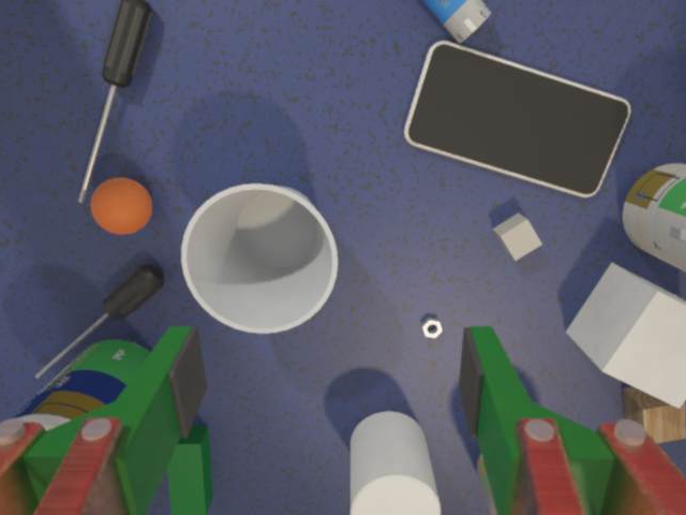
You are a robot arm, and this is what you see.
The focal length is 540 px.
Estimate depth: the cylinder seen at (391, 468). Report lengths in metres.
Approx. 0.366 m
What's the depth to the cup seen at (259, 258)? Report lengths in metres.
Approx. 0.396 m
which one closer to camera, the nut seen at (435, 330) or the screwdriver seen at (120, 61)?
The screwdriver
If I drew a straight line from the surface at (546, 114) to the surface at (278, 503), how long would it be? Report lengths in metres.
Approx. 0.375 m
